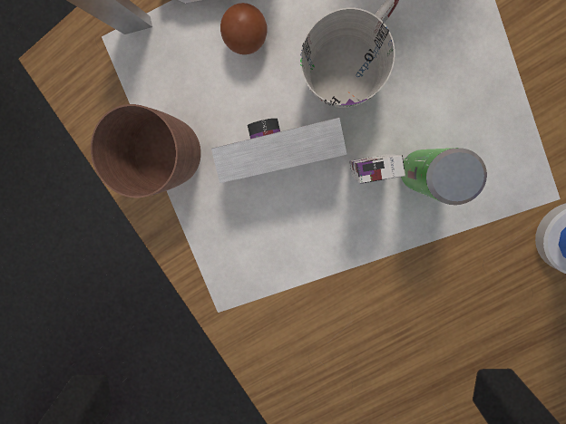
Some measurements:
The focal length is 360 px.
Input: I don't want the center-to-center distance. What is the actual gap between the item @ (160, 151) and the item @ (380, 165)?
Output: 19.6 cm
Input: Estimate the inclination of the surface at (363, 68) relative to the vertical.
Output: 90 degrees
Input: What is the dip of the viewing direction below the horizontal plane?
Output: 79 degrees
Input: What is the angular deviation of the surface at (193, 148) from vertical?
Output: 5 degrees
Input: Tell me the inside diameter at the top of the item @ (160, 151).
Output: 10.2 cm
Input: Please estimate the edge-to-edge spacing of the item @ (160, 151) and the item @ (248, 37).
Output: 10.9 cm
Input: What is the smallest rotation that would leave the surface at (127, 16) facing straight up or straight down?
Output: 90 degrees
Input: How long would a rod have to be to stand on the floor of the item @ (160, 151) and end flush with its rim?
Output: 8.7 cm
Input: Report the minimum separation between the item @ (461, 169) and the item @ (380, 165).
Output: 1.7 cm
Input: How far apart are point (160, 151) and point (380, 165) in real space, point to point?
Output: 30.3 cm
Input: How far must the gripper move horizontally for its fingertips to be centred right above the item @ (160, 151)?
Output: 22.2 cm
